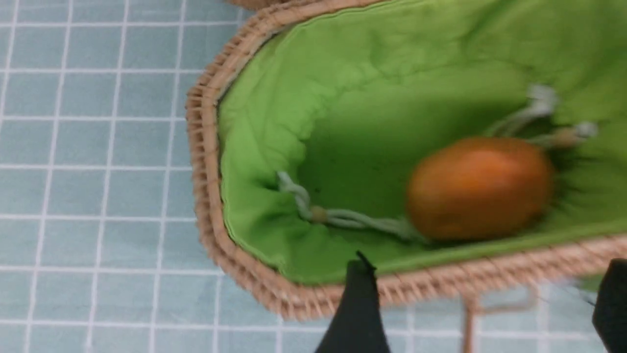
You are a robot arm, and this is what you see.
<question>Along the viewing direction, how far away is the surface at (5,172) (centimetres)? Roughly is fine. Format: JSON</question>
<answer>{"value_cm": 36}</answer>
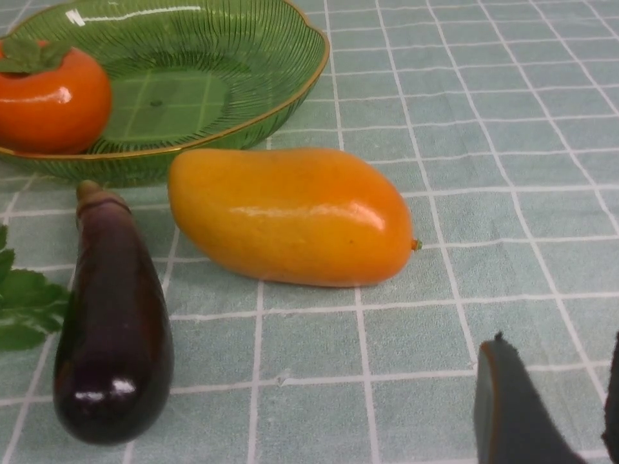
<question>Along the viewing direction, how far away is the mango located at (292,216) (centimetres)? Roughly is fine. Format: JSON</question>
<answer>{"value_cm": 25}</answer>
